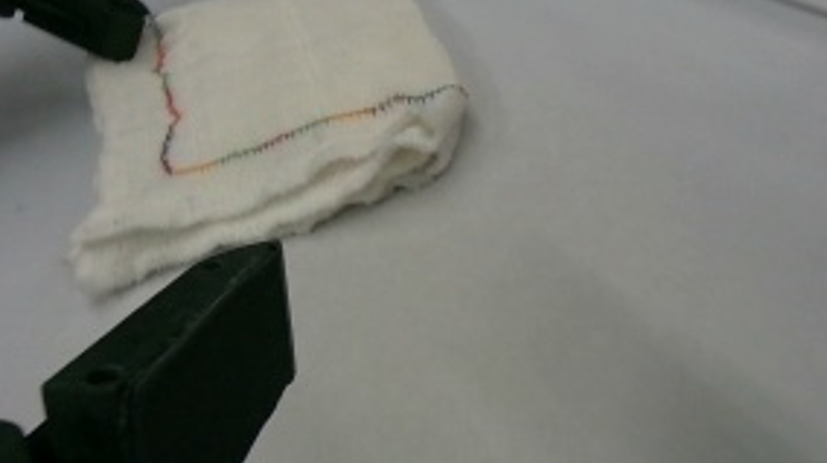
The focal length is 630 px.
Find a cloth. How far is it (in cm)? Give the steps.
Position in the image: (278, 112)
Edges: (100, 163), (448, 56)
Apparent span = √((448 − 100)² + (163 − 56)²) = 364 px
Real span ≈ 14.5 cm
Depth = focal length × real span ÷ apparent span = 630 × 14.5 ÷ 364 = 25.1 cm
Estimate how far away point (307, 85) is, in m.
0.24
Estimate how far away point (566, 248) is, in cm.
18.2
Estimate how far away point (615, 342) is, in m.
0.16
